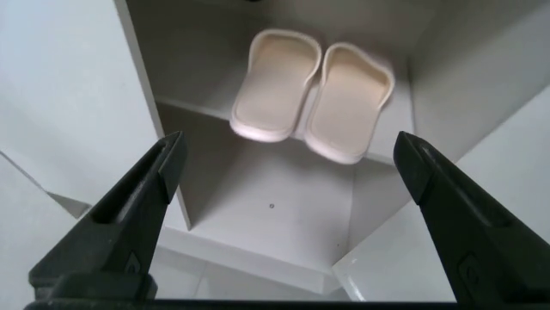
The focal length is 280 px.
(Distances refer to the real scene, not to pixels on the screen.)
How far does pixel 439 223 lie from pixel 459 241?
11 millimetres

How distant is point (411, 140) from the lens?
115 millimetres

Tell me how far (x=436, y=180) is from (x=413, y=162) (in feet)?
0.048

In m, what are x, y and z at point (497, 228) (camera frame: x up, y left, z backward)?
(-0.020, -0.061, -0.076)

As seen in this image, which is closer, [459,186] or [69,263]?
[69,263]

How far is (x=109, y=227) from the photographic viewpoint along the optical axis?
0.074m

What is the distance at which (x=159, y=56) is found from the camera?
0.373m

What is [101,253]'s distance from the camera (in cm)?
6.7

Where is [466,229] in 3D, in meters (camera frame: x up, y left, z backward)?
(-0.022, -0.057, -0.082)

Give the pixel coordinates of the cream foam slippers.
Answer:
[345,108]

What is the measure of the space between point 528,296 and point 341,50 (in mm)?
308

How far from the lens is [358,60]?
32.8cm

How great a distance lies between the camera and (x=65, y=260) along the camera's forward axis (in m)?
0.065

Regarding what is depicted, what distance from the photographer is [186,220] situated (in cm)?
42.4

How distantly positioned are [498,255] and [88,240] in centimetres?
10.3

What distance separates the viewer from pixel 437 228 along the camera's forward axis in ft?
0.317
